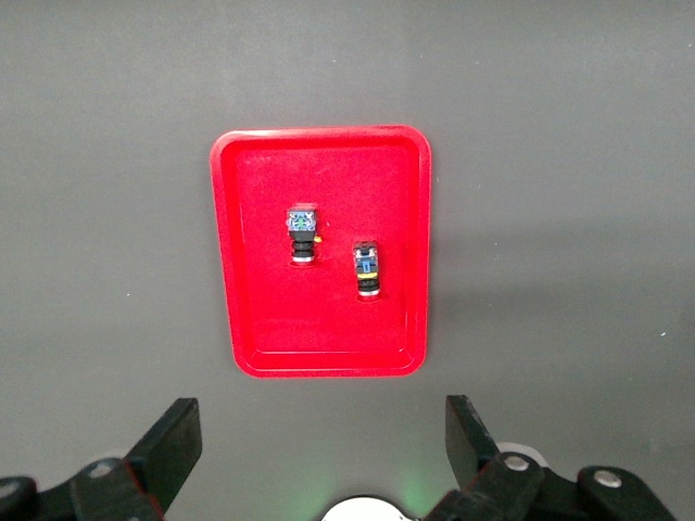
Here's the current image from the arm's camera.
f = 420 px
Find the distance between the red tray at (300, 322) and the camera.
59.4 cm.
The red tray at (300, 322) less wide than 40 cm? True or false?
True.
